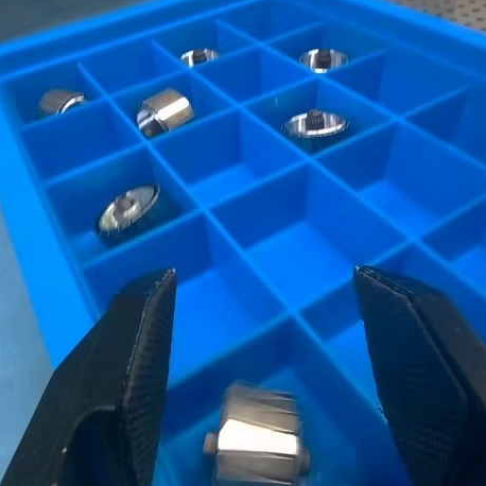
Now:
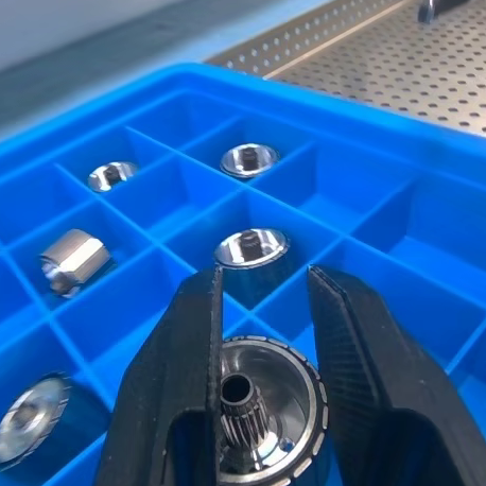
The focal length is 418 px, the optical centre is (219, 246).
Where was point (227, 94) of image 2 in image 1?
[314, 0]
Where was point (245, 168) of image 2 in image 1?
[319, 66]
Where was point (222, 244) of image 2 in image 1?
[291, 120]
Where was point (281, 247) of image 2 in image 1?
[340, 126]
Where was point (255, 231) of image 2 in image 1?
[320, 112]
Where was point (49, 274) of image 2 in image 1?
[142, 122]
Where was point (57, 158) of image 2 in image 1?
[155, 36]
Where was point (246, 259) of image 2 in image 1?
[310, 129]
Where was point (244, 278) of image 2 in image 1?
[306, 143]
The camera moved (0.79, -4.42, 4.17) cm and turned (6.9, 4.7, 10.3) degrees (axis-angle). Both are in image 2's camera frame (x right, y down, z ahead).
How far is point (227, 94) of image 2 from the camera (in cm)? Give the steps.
In image 1: (314, 0)
Lens distortion: too large to triangulate
Depth by eye ≈ 25.6 cm
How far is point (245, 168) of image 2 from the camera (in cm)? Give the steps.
In image 1: (319, 66)
Lens distortion: small
Without the rotation = (319, 66) rotated by (-6.9, -4.7, -10.3) degrees = (253, 114)
Disparity in y = 114 - 168 = -54 px
Pixels from centre = 114 - 246 = -132 px
Depth = (focal length × move down - pixels from centre × move ahead) / disparity = (418 × (-4.42) - (-132) × 4.17) / (-54) = (-1847.56 - (-550.44)) / (-54) = -1297.12 / (-54) = 24.0 cm
